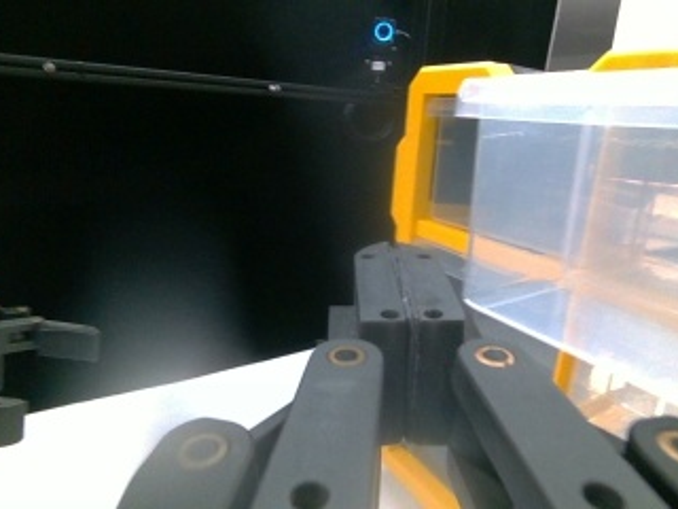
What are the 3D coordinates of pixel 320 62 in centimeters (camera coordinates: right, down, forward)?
(-5.3, -57.6, 138.2)

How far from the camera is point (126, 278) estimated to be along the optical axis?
1.191 meters

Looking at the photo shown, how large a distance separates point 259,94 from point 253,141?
130mm

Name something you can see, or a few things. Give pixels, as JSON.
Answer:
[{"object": "clear drawer", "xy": [634, 244]}]

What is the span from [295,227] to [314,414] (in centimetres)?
139.7

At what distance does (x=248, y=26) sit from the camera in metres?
1.234

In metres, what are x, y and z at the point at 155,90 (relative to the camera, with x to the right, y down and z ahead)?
(-0.449, -0.403, 1.134)

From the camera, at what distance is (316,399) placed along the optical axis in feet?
0.207

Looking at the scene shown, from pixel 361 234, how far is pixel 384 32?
664 millimetres

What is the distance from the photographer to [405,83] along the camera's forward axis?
62.13 inches

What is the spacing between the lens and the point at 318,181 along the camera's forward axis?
146.5 centimetres

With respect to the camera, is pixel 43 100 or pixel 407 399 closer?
pixel 407 399

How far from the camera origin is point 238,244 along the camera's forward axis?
1350mm

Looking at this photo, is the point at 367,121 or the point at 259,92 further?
the point at 367,121

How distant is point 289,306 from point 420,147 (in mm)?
1222

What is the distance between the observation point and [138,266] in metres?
1.202

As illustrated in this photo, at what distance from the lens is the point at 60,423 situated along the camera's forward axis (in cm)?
42.2

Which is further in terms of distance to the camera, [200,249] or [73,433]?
[200,249]
